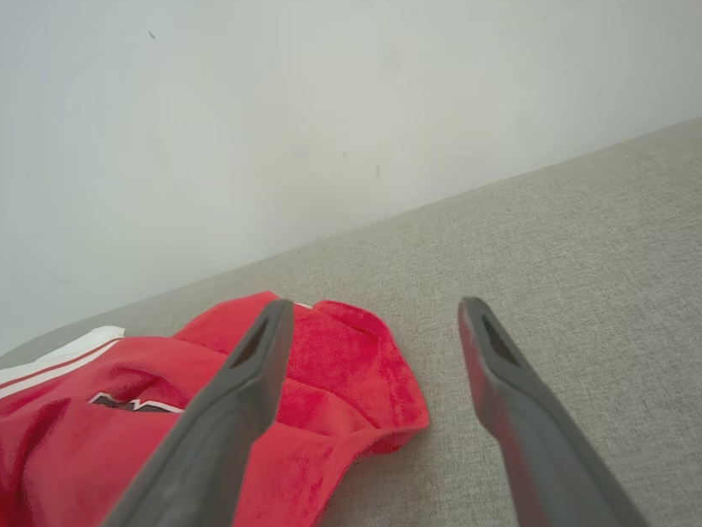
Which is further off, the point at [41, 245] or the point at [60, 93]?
The point at [41, 245].
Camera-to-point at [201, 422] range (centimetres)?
7.3 cm.
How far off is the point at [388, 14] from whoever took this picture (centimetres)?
42.9 cm.
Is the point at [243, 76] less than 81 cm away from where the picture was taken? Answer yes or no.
Yes.
